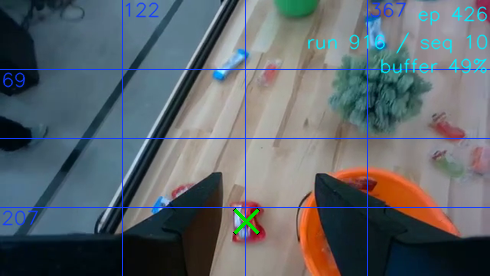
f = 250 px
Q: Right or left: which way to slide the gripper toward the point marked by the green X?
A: Left.
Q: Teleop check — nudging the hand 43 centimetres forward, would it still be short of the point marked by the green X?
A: No.
